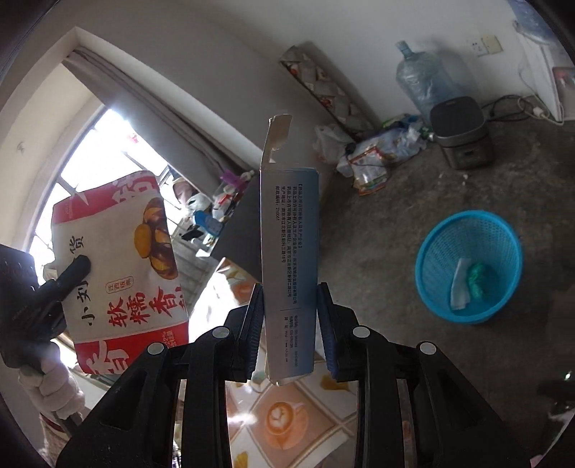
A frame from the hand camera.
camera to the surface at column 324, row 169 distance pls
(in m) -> 1.391 m.
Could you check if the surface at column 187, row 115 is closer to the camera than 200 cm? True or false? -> True.
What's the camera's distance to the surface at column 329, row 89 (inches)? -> 42.6 in.
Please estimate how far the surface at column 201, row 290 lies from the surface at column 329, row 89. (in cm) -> 222.6 cm.
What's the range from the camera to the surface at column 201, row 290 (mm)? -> 2220 mm.
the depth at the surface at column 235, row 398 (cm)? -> 23.8 cm.
